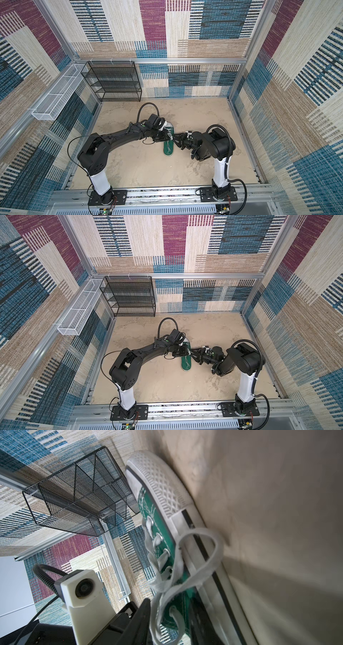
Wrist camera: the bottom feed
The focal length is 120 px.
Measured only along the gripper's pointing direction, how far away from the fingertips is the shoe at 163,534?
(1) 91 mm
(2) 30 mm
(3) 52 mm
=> (2)
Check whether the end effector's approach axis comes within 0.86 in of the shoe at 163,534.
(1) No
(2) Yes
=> (1)
